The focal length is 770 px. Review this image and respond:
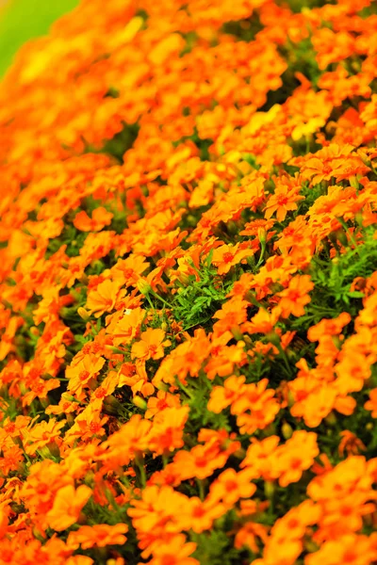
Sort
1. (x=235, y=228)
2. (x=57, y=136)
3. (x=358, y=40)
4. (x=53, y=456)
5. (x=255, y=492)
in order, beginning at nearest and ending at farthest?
(x=255, y=492)
(x=53, y=456)
(x=235, y=228)
(x=358, y=40)
(x=57, y=136)

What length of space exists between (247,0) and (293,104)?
1.34m

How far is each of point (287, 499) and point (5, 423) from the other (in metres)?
1.32

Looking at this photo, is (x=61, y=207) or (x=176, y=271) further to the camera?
(x=61, y=207)

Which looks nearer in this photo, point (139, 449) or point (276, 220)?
point (139, 449)

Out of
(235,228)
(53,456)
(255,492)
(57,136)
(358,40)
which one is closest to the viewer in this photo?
(255,492)

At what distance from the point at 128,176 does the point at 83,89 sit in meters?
1.59

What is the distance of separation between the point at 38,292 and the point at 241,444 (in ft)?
4.86

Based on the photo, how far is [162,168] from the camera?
13.2ft

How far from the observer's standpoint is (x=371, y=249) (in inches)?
99.3

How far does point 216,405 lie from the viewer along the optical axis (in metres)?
2.28

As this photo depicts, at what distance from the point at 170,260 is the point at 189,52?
252 cm

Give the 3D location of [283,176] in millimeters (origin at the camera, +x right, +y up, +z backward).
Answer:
(378, 423, -3057)

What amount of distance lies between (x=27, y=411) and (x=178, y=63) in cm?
247

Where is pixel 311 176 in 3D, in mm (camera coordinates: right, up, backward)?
(494, 426, -3080)

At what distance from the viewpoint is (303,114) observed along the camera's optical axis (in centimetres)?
365

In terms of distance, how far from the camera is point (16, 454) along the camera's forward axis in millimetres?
2777

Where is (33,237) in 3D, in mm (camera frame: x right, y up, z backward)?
(-812, 234, -4016)

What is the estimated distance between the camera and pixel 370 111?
127 inches

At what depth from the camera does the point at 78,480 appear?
243 centimetres

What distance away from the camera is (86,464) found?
2.35m

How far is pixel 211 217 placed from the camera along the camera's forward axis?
10.2ft

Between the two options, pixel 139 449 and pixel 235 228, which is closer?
pixel 139 449
